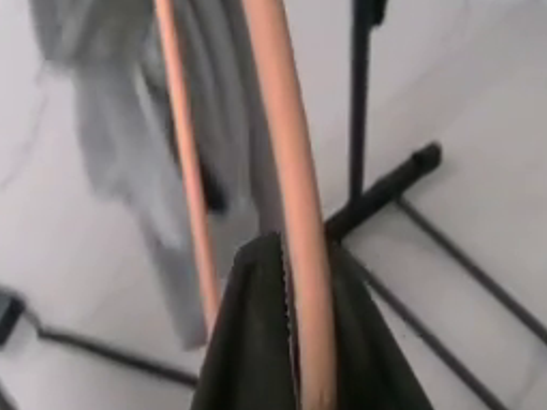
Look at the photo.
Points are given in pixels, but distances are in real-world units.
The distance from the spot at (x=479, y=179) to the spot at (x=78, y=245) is 0.75 m.
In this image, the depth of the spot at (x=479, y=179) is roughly 1.30 m.
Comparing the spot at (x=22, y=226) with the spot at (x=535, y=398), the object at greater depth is the spot at (x=22, y=226).
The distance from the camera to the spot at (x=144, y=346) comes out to 1.17 m.
